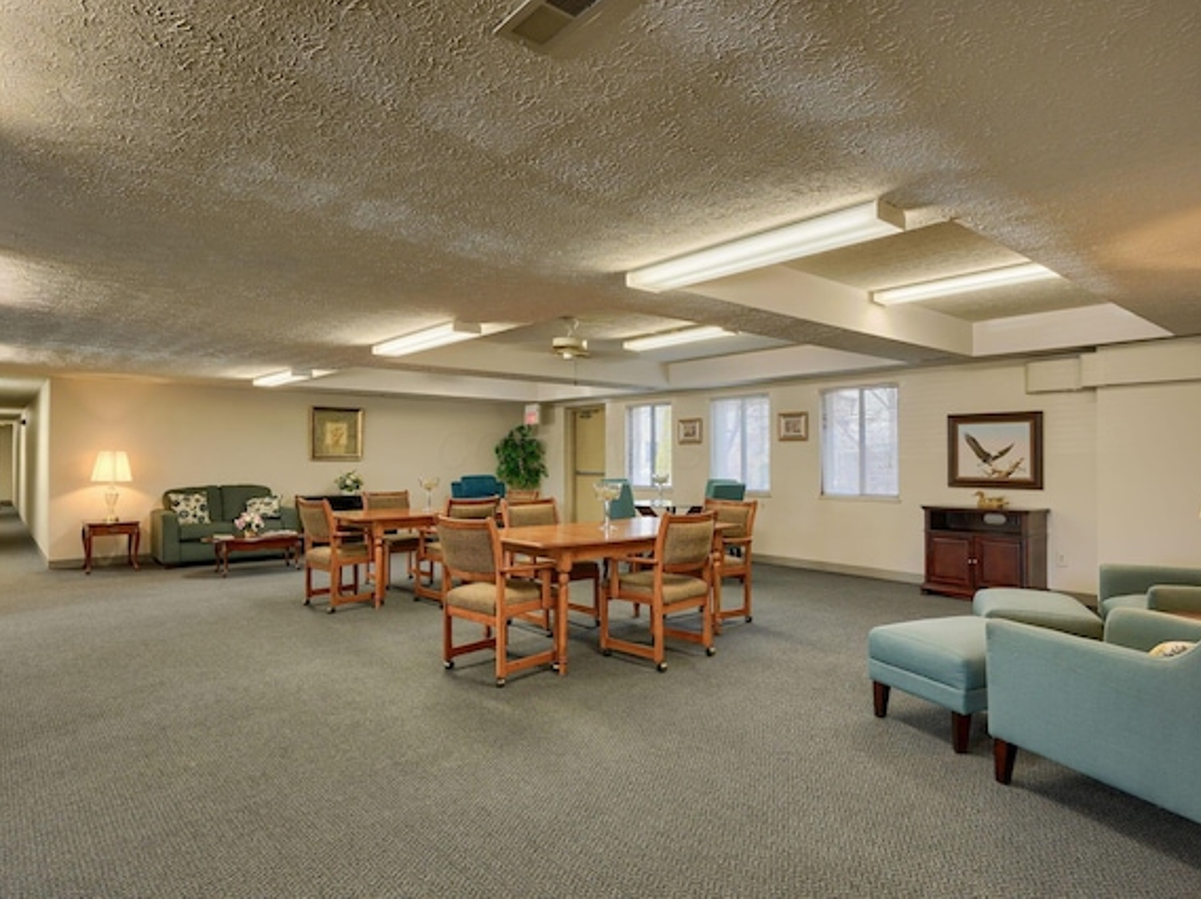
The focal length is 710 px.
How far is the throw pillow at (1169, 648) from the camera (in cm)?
236.5
